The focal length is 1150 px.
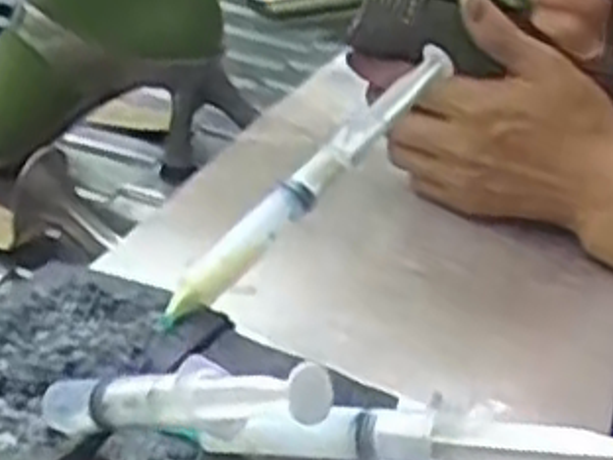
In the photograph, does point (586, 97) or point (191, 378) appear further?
point (586, 97)

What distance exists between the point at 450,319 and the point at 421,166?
122mm

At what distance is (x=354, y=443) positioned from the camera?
14.10 inches

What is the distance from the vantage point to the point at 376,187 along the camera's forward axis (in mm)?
695

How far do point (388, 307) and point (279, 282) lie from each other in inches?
2.16

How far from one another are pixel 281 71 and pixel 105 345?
627mm

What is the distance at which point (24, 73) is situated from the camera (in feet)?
2.40

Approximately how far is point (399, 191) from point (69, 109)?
0.736 ft

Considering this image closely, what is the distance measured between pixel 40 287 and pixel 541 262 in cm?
28.9

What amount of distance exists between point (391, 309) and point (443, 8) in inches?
6.46

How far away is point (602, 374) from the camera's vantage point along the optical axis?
1.772 ft

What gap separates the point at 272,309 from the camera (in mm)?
538

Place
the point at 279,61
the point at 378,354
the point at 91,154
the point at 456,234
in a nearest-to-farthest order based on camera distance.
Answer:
the point at 378,354 < the point at 456,234 < the point at 91,154 < the point at 279,61

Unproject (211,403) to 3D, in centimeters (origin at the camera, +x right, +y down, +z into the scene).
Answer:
(-2.6, 4.8, 31.8)

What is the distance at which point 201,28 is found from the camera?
74.3 cm

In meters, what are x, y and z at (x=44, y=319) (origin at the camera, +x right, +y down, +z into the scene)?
(-0.100, 0.034, 0.442)

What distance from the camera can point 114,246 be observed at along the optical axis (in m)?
0.62

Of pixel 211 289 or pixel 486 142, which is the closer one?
pixel 211 289

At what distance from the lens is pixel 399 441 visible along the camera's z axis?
0.35 metres

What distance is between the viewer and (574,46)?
0.64 metres

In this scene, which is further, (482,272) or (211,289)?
(482,272)

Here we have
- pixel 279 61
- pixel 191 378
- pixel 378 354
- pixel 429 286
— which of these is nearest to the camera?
pixel 191 378

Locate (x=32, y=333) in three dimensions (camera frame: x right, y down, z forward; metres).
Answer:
(-0.103, 0.039, 0.435)
